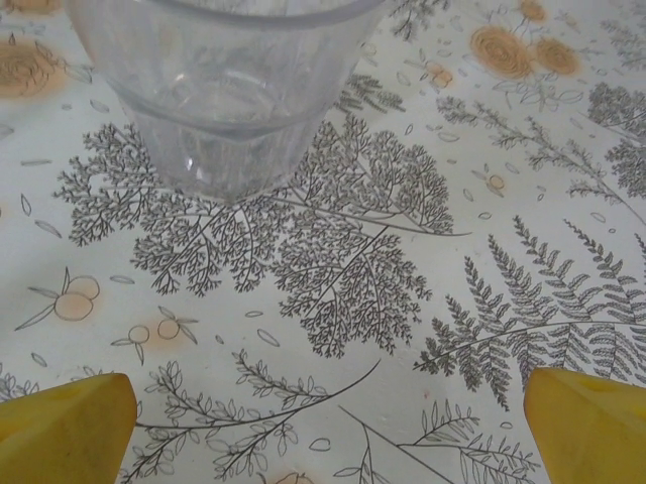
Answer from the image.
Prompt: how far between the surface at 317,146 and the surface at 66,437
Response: The 3D distance between the surface at 317,146 and the surface at 66,437 comes to 13.5 cm.

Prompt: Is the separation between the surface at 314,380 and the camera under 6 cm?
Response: no

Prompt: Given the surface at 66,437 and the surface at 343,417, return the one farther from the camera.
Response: Of the pair the surface at 66,437 and the surface at 343,417, the one farther out is the surface at 343,417.

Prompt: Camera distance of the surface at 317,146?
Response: In this image, the depth of the surface at 317,146 is roughly 17.3 cm.

